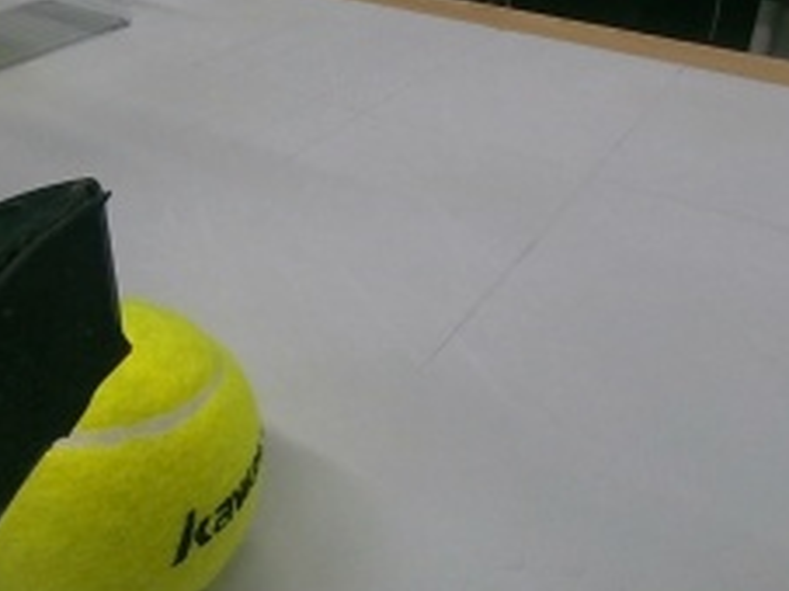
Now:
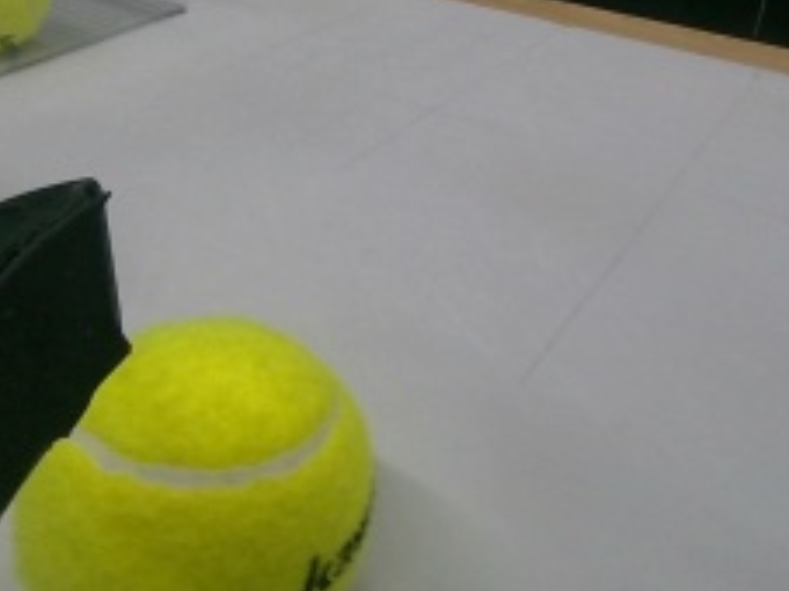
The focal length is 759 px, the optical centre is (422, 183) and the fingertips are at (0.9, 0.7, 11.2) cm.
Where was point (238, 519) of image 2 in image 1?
[111, 475]
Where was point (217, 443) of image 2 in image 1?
[95, 406]
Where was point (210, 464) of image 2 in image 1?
[86, 425]
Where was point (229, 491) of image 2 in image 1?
[104, 449]
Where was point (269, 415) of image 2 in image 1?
[146, 380]
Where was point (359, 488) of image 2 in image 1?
[240, 450]
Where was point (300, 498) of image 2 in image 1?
[174, 456]
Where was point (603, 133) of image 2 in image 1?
[527, 130]
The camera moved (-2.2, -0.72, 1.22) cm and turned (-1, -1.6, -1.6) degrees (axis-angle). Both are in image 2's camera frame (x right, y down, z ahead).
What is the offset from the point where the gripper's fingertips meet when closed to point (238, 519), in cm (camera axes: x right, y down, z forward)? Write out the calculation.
Same point in image 1: (111, 475)
Lens distortion: small
Corrected for the turn = (111, 475) rotated by (1, 1.6, 1.6) degrees = (130, 448)
Disparity in x = 130 − 238 = -108 px
Pixels from centre = 130 − 422 = -292 px
Depth = (focal length × move right − pixels from centre × move ahead) / disparity = (759 × (-2.2) − (-292) × 1.22) / (-108) = (-1669.8 − (-356.24)) / (-108) = -1313.56 / (-108) = 12.2 cm
Right of the camera = (x − centre x) × depth / focal length = (238 − 422) × 12.2 / 759 = -3.0 cm
Down from the camera = (y − centre y) × depth / focal length = (519 − 183) × 12.2 / 759 = 5.4 cm
Offset = (right, down, depth) − fingertips = (-3.0, 5.4, 12.2) − (0.9, 0.7, 11.2) = (-3.9, 4.7, 1.0) cm
If I closed now, would that point be between the fingertips? no
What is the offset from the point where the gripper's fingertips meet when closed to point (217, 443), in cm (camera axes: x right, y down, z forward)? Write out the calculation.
Same point in image 1: (95, 406)
Lens distortion: small
Corrected for the turn = (95, 406) rotated by (1, 1.6, 1.6) degrees = (116, 380)
Disparity in x = 116 − 217 = -101 px
Pixels from centre = 116 − 422 = -306 px
Depth = (focal length × move right − pixels from centre × move ahead) / disparity = (759 × (-2.2) − (-306) × 1.22) / (-101) = (-1669.8 − (-373.32)) / (-101) = -1296.48 / (-101) = 12.8 cm
Right of the camera = (x − centre x) × depth / focal length = (217 − 422) × 12.8 / 759 = -3.5 cm
Down from the camera = (y − centre y) × depth / focal length = (443 − 183) × 12.8 / 759 = 4.4 cm
Offset = (right, down, depth) − fingertips = (-3.5, 4.4, 12.8) − (0.9, 0.7, 11.2) = (-4.4, 3.7, 1.6) cm
If I closed now, would that point be between the fingertips? no
